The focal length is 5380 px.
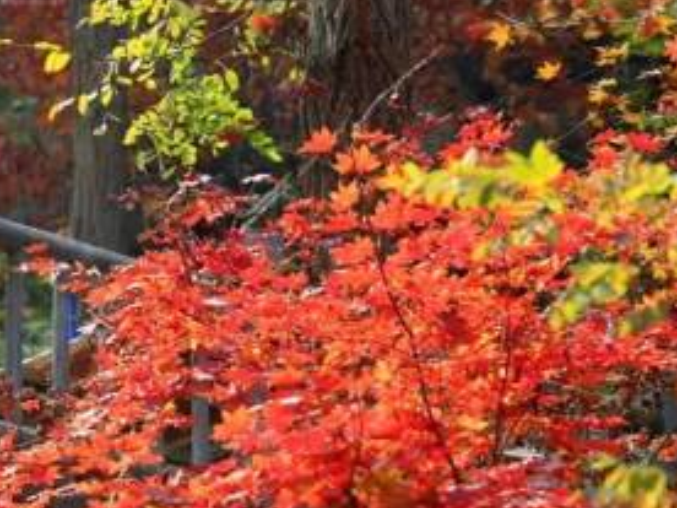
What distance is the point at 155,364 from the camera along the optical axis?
43.6 ft

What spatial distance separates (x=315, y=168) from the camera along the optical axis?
18.0 meters

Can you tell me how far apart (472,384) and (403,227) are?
0.48 m

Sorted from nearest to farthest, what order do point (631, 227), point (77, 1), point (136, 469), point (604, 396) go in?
point (631, 227)
point (604, 396)
point (136, 469)
point (77, 1)

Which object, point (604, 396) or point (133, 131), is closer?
point (604, 396)

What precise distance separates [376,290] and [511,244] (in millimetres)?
2053

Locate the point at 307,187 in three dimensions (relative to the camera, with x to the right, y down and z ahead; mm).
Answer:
(-104, -225, 18256)

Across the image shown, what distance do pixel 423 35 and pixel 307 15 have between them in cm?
1489

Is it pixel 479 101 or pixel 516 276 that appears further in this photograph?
pixel 479 101

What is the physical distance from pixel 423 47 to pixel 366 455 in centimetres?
2187

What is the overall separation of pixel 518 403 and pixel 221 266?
1.22 meters

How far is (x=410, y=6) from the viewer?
1833 centimetres

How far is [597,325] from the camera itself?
12539mm

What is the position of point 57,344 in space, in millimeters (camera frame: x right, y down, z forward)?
(-927, 300, 17746)

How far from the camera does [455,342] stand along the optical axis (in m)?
11.9

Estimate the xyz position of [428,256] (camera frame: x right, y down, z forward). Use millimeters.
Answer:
(204, 6, 12260)

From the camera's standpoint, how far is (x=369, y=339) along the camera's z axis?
38.4 ft

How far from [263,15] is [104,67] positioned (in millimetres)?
6257

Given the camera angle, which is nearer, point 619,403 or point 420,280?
point 420,280

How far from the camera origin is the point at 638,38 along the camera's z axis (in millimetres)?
17437

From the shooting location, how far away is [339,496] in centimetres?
1107

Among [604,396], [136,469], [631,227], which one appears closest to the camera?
[631,227]

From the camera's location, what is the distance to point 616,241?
32.7 feet
